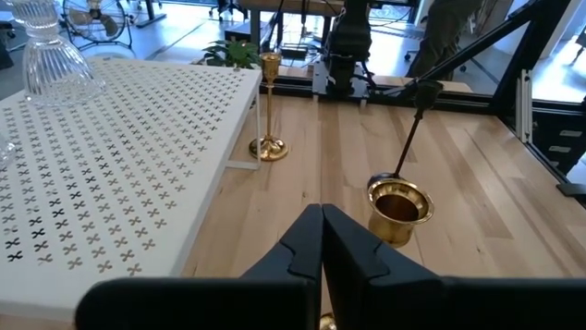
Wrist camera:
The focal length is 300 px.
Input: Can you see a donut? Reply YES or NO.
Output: NO
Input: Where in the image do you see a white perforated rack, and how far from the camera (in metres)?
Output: [118, 165], 0.226 metres
